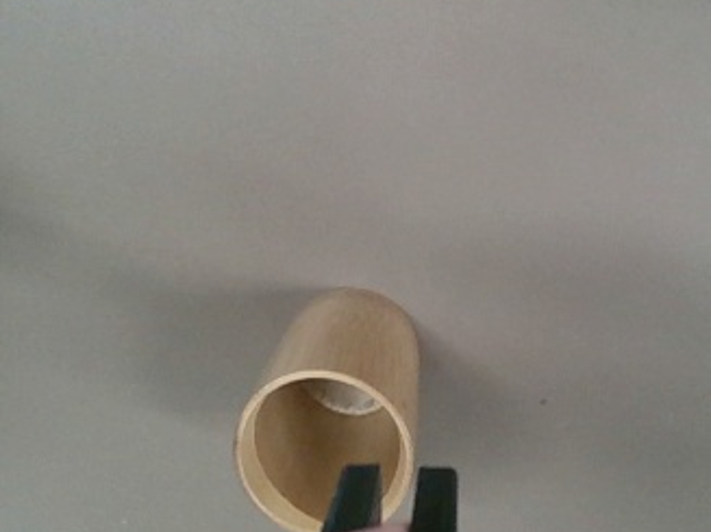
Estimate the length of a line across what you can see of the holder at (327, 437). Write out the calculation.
Real span ≈ 8.0 cm
Opposite edges: (242, 413), (418, 413)
Span in the image = 418 − 242 = 176 px
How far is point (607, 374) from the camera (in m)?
0.504
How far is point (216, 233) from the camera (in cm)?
48.0
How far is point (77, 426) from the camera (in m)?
0.505
